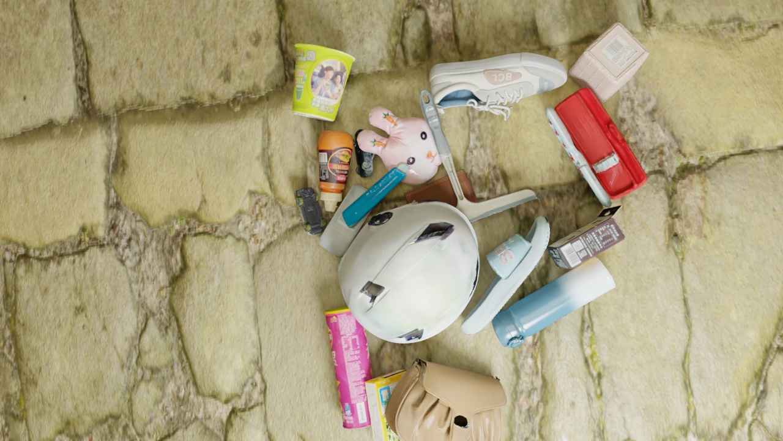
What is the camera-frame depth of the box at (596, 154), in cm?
96.4
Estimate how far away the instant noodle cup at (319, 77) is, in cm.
103.3
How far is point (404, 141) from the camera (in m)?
0.992
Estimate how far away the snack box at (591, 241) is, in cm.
95.5
